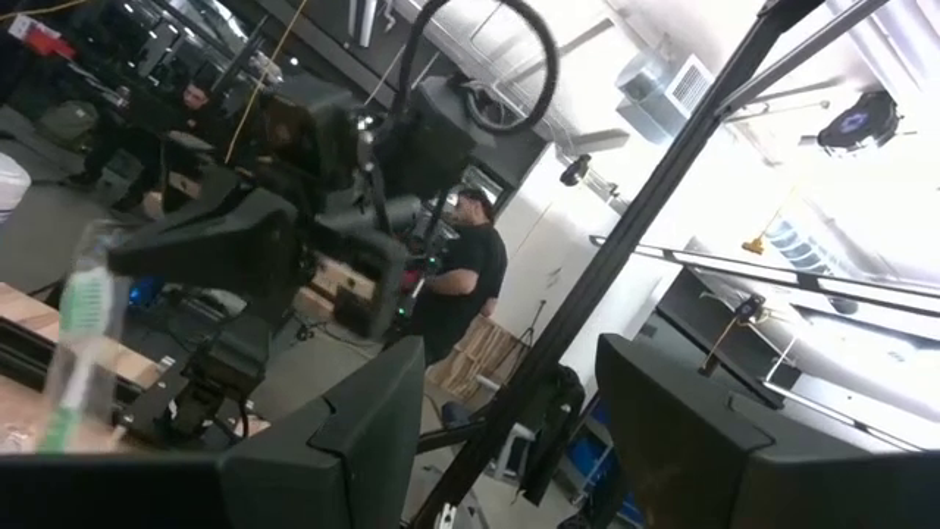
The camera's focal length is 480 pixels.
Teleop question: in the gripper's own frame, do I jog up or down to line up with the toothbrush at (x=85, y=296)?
Down
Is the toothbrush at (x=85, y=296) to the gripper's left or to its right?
Left
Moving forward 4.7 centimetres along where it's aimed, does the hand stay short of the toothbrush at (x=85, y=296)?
Yes
